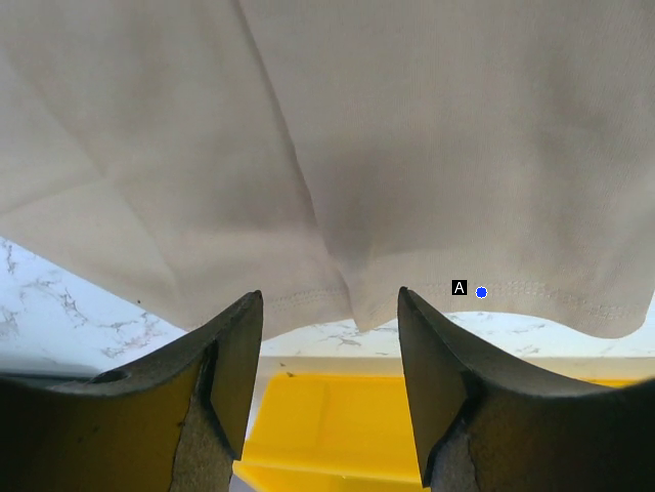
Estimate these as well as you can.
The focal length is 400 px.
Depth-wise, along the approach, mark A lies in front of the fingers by 18 millimetres.
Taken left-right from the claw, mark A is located 68 millimetres to the right.
